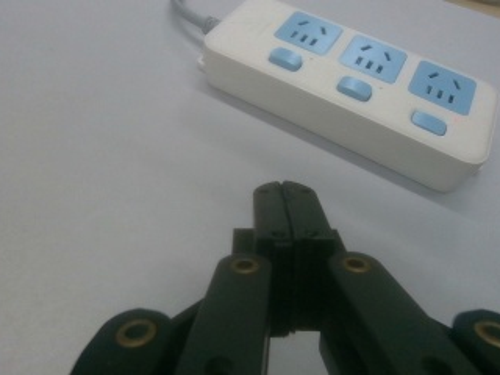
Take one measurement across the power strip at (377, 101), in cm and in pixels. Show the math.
True size ≈ 16.3 cm
Edges: (208, 33), (489, 147)
Apparent size = sqrt((489 - 208)^2 + (147 - 33)^2) = 303 px
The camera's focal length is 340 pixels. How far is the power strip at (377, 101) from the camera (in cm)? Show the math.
Depth = focal length * true size / apparent size = 340 * 16.3 / 303 = 18.3 cm
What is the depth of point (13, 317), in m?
0.14
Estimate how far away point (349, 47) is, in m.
0.20
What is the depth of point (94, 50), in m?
0.23
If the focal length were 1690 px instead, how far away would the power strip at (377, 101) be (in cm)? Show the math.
Depth = focal length * true size / apparent size = 1690 * 16.3 / 303 = 90.9 cm
